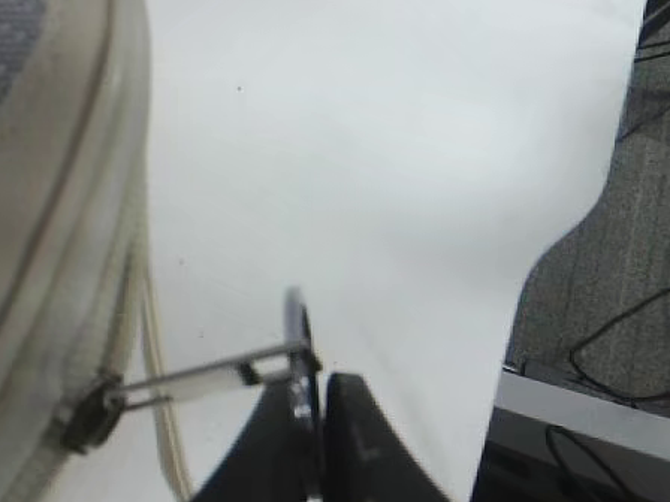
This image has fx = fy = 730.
What's the camera's distance to pixel x=601, y=183? Reply in plain English.

It's 312 mm away.

What's the camera's distance to pixel x=606, y=50? Reply in plain English.

It's 326 mm away.

What's the camera's distance to pixel x=144, y=138? Reply in plain English.

It's 255 mm away.

